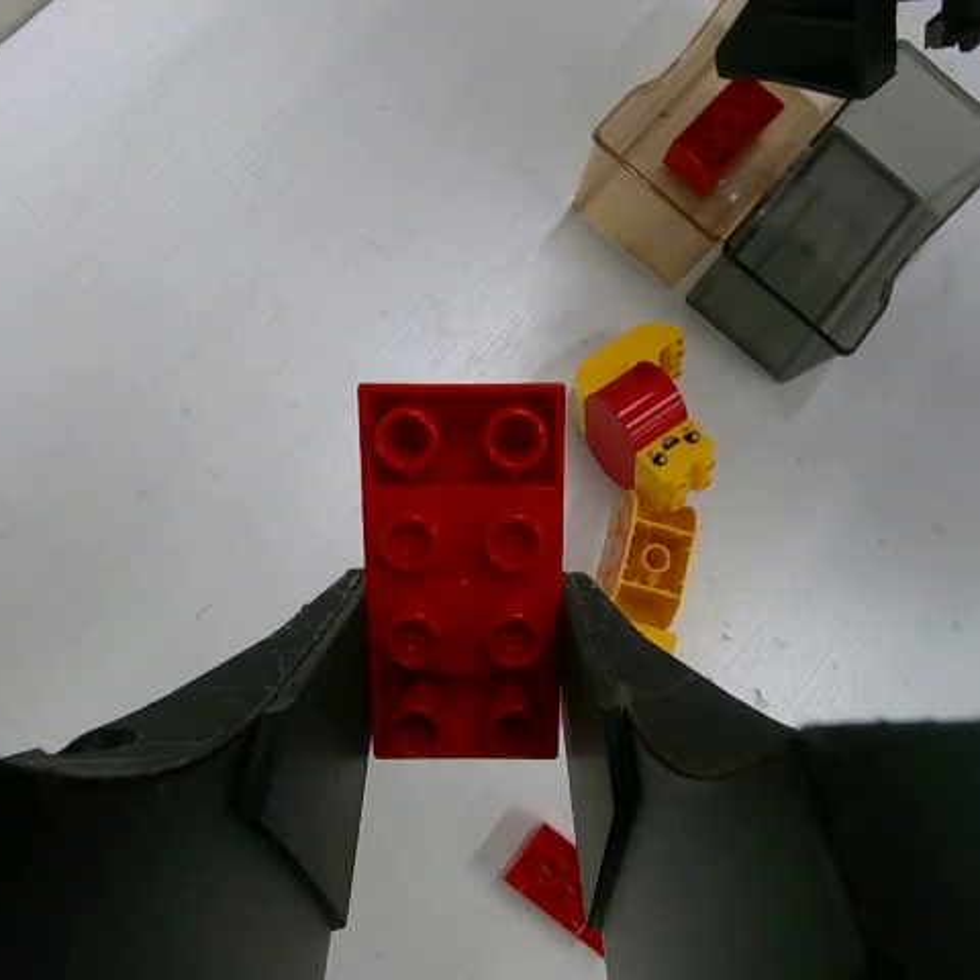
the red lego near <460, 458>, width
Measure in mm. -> about 31 mm
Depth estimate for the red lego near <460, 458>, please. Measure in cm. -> about 12.3 cm
